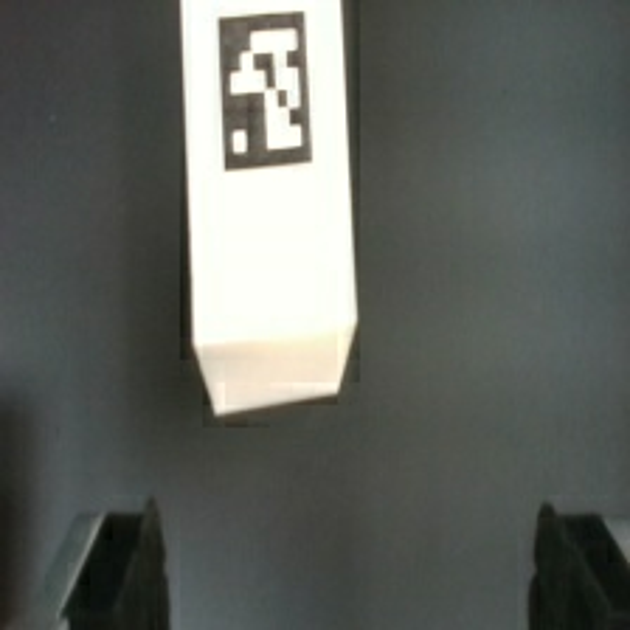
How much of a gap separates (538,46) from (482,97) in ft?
0.070

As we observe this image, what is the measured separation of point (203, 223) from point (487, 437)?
90 mm

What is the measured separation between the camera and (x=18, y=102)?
124mm

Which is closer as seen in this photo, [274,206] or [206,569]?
[274,206]

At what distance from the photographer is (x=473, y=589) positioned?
0.426 ft

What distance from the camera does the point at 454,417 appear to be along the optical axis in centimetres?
13.2

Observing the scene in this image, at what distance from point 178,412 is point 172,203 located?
3.3 cm

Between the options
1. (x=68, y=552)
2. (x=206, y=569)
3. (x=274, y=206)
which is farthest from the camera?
(x=206, y=569)

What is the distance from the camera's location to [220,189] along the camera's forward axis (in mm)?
95

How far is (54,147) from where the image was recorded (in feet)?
0.410

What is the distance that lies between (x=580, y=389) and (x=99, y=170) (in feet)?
0.483

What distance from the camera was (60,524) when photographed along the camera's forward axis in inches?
4.70

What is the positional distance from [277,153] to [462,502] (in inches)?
3.16

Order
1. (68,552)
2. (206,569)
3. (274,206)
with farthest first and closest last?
(206,569)
(274,206)
(68,552)

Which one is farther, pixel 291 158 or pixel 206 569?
pixel 206 569

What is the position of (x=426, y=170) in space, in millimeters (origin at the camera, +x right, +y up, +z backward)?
(33, 24, -136)

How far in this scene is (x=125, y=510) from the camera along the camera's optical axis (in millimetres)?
121

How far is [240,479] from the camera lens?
125 millimetres

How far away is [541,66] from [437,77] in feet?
0.112

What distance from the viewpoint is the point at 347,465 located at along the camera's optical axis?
128mm

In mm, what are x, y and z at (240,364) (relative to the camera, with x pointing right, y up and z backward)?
(-18, -7, -101)

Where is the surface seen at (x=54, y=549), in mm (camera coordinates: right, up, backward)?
(-71, -36, -119)

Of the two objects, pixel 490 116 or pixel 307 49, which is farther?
pixel 490 116
